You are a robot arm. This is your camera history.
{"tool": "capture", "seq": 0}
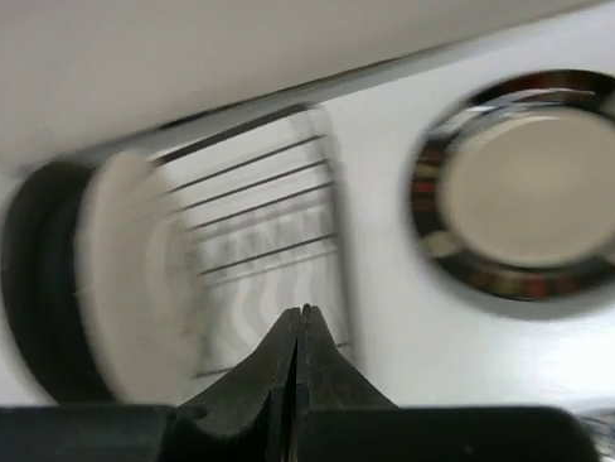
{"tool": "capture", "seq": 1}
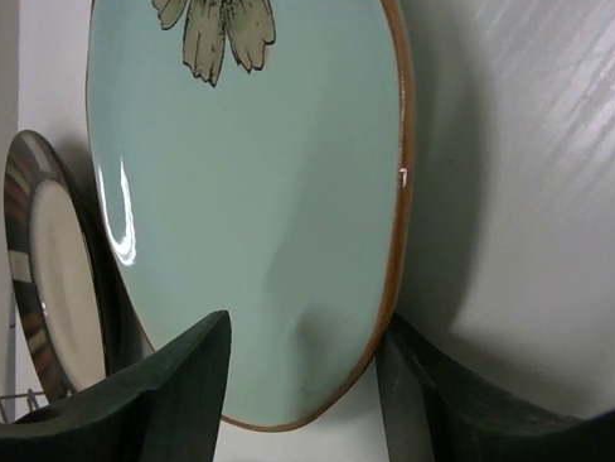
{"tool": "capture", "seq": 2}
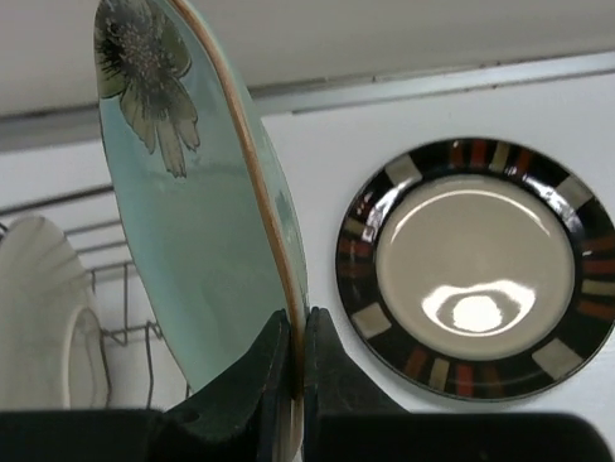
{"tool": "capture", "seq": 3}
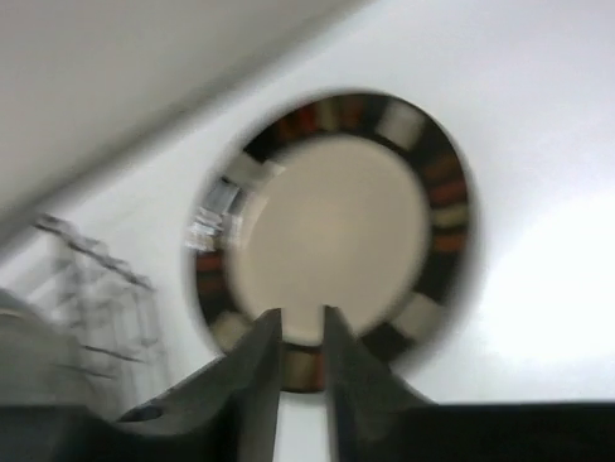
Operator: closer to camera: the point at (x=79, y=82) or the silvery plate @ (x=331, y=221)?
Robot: the silvery plate @ (x=331, y=221)
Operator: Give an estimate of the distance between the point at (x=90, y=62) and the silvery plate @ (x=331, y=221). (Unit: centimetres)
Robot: 27.6 centimetres
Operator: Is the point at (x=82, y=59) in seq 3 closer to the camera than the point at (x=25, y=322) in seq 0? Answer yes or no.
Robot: no
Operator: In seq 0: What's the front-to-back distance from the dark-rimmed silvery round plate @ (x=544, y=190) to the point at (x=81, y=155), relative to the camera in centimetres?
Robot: 35.9 centimetres
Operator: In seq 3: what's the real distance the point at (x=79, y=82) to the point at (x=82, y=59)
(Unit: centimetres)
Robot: 2.6 centimetres
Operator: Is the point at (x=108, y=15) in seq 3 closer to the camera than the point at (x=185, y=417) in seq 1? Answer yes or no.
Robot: no
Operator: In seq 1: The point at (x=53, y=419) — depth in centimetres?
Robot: 7.0 centimetres
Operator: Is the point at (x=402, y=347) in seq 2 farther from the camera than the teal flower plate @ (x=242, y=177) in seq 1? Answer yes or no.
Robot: yes
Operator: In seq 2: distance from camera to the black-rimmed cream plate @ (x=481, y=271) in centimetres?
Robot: 40.8 centimetres
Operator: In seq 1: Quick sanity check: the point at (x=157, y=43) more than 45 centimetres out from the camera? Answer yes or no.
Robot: no
